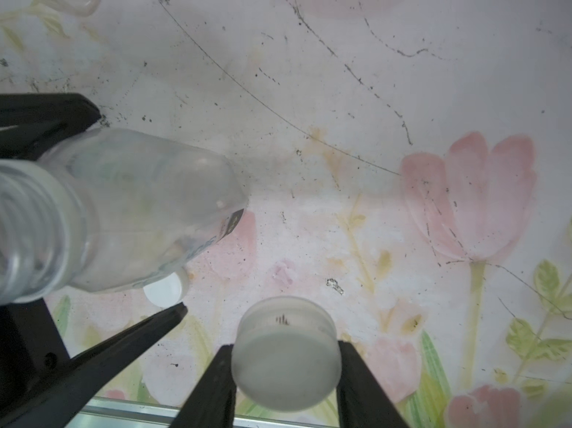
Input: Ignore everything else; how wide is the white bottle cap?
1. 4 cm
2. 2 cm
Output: 1
